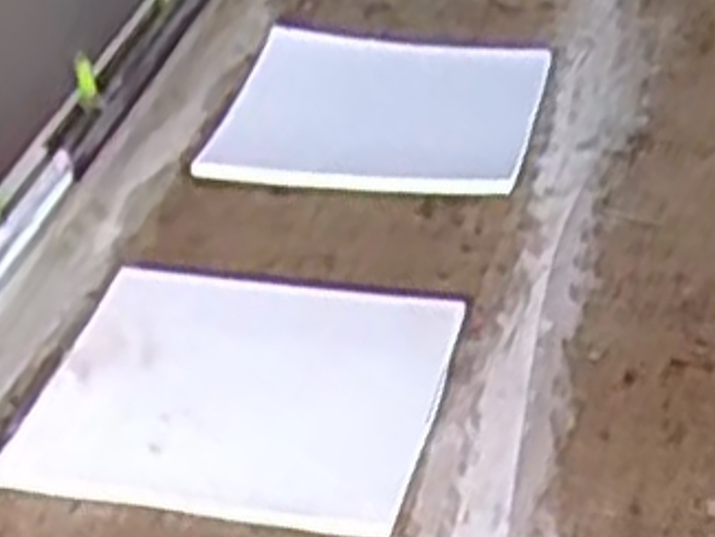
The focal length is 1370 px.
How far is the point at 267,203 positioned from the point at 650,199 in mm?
302

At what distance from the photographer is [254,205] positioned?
3.632 feet

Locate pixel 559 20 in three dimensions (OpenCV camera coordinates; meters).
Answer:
(0.187, -0.228, 1.265)

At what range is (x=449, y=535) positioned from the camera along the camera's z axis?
0.817m

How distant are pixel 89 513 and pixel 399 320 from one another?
0.803 feet

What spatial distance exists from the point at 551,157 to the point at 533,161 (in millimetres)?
15

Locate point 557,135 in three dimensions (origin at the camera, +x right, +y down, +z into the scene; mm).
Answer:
(163, -109, 1114)

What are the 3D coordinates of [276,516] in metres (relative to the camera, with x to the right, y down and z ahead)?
(-0.050, 0.152, 0.841)

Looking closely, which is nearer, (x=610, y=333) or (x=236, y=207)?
(x=610, y=333)

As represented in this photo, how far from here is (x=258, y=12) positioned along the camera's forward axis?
1330mm

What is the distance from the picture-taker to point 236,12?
1339 mm

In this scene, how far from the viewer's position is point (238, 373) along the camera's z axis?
0.918 m

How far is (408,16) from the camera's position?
1273 millimetres

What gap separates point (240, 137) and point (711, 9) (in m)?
0.456

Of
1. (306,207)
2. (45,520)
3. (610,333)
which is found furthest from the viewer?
(306,207)

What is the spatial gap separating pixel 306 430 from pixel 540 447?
15.0 cm

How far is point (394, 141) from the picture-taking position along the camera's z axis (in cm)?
110.3

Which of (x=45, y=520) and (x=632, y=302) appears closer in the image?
(x=45, y=520)

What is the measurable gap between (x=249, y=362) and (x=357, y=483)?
0.409 ft

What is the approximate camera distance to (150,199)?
3.638 ft

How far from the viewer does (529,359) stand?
93.1 centimetres

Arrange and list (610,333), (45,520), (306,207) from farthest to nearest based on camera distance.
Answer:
(306,207) > (610,333) > (45,520)

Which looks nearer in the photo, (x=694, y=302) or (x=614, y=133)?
(x=694, y=302)
